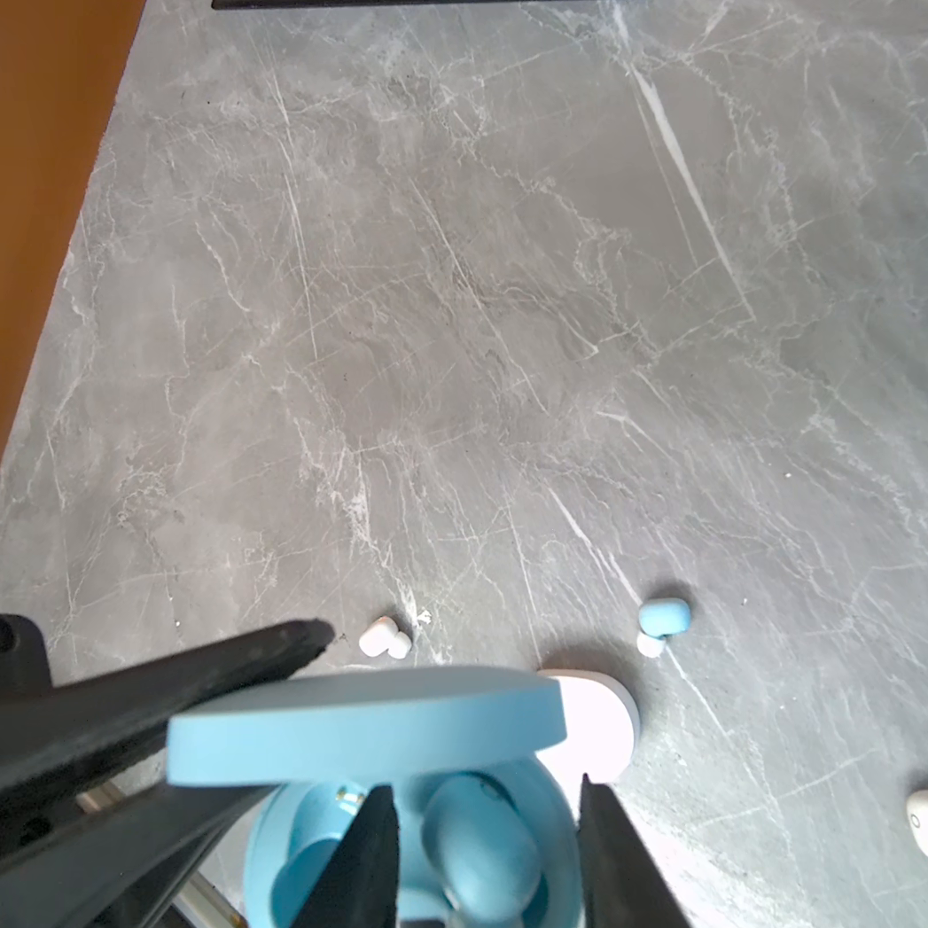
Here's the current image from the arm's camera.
Question: In the camera frame, which vertical direction should the end effector take to move away from the open pale blue charging case at column 292, row 870: up or down?
[A] down
[B] up
Answer: B

Question: In this image, should the gripper shift left or right to narrow the gap between itself and the open pale blue charging case at column 292, row 870?
[A] right
[B] left
Answer: B

Question: Keeping the pale blue earbud at column 483, row 857 where it is, which way must the open pale blue charging case at column 292, row 870 be moved to reach it, right or left?
[A] right
[B] left
Answer: A

